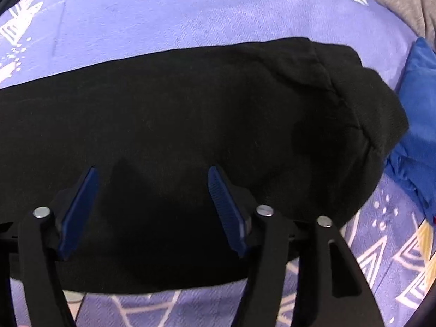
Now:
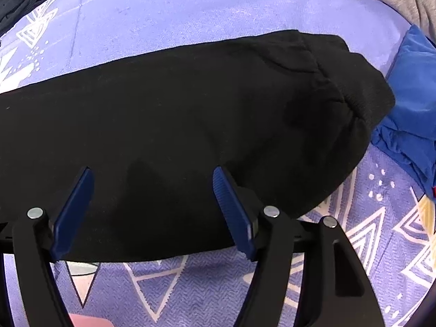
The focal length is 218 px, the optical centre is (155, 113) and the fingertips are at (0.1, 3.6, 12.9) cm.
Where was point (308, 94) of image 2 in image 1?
[319, 116]
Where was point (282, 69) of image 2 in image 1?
[292, 85]
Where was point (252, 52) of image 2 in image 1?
[259, 62]
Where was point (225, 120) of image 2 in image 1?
[225, 142]
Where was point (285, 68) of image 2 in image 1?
[295, 84]
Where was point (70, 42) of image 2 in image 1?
[53, 41]
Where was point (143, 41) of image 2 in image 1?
[132, 42]
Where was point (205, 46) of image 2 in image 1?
[204, 51]
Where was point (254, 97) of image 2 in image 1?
[260, 116]
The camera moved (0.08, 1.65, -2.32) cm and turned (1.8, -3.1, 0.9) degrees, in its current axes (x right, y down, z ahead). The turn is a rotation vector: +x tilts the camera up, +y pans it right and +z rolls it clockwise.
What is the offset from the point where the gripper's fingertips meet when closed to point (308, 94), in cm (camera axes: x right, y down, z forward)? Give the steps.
Same point in image 1: (319, 116)
Lens distortion: too large to triangulate
Depth: about 12.3 cm
Right of the camera: about 10.6 cm
Down from the camera: about -1.3 cm
Offset = (right, down, depth) - fingertips = (10.6, -1.3, 12.3) - (0.1, 3.6, 12.9) = (10.5, -4.9, -0.6) cm
Between the fingers? no
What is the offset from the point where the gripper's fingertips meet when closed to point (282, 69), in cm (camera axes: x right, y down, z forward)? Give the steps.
Same point in image 1: (292, 85)
Lens distortion: large, but it mostly cancels out here
Corrected for the turn = (292, 85) rotated by (-1.8, 3.1, -0.9) degrees = (308, 89)
Disparity in x = 308 - 282 = 26 px
Pixels from centre = 308 - 155 = 153 px
Depth = (focal length * move right - pixels from centre * move ahead) / disparity = (218 * 0.08 - 153 * (-2.32)) / 26 = (17.44 - (-354.96)) / 26 = 372.4 / 26 = 14.3 cm
Right of the camera: about 9.8 cm
Down from the camera: about -3.4 cm
Offset = (right, down, depth) - fingertips = (9.8, -3.4, 14.3) - (0.1, 3.6, 12.9) = (9.7, -7.0, 1.4) cm
Between the fingers? no
